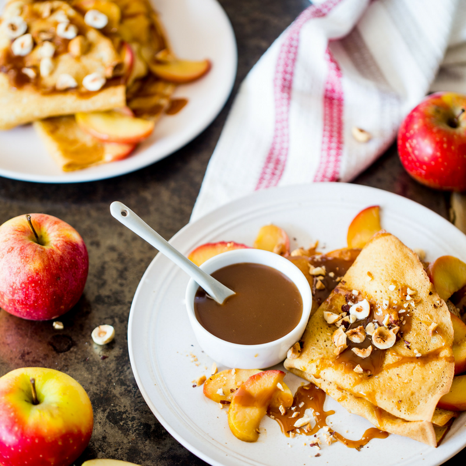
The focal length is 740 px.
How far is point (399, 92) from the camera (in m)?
0.715
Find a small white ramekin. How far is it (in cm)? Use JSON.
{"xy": [250, 350], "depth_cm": 49.0}
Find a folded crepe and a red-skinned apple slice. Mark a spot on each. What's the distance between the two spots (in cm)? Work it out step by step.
Folded crepe: pixel (384, 342), depth ≈ 48.9 cm
Red-skinned apple slice: pixel (235, 382), depth ≈ 50.5 cm
Difference across the image ≈ 10.3 cm
Depth difference = 50.5 - 48.9 = 1.6 cm
Straight-line distance = √(difference across the image² + depth difference²) = √(10.3² + 1.6²) = 10.4 cm
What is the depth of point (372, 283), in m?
0.524
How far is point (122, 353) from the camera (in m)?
0.556
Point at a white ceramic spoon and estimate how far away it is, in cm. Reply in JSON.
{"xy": [169, 251], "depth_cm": 50.6}
